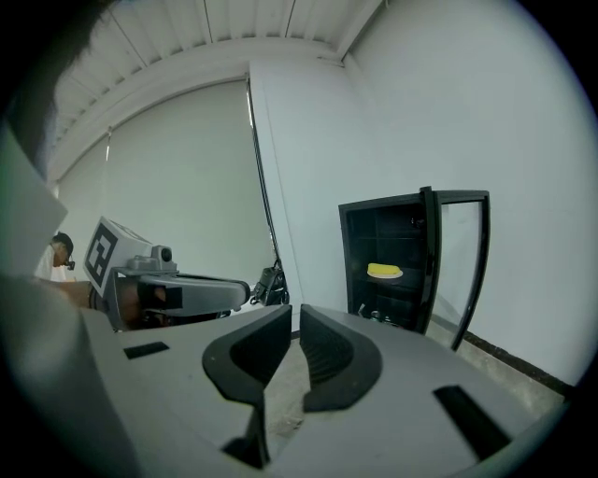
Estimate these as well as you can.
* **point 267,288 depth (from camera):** 1.062 meters
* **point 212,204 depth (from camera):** 1.029 meters
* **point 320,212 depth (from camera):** 1.013 meters
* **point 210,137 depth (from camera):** 0.927 meters
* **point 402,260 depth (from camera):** 0.694 meters
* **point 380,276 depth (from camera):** 0.645 meters
